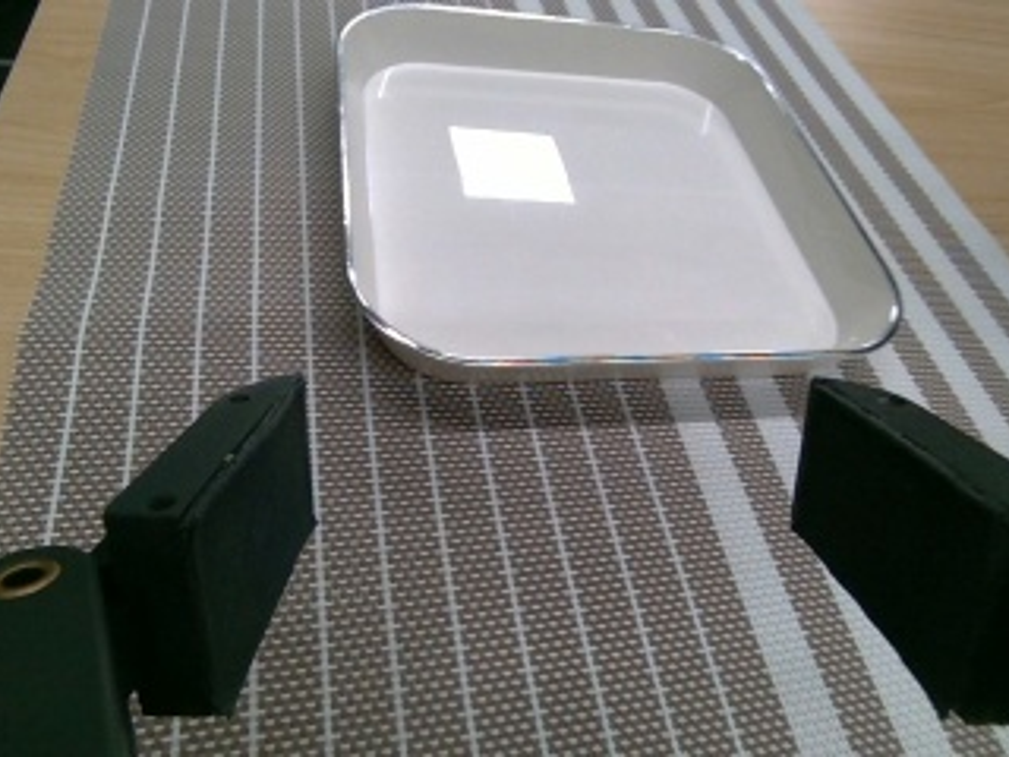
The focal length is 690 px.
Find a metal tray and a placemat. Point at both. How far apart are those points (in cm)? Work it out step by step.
Metal tray: at (603, 228), depth ≈ 21.1 cm
Placemat: at (562, 597), depth ≈ 14.3 cm
Offset across the image ≈ 9.4 cm
Depth offset = 21.1 - 14.3 = 6.8 cm
Total distance = √(offset across the image² + depth offset²) = √(9.4² + 6.8²) = 11.6 cm
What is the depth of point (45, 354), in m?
0.153
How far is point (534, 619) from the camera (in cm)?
13.9
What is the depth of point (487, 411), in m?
0.166
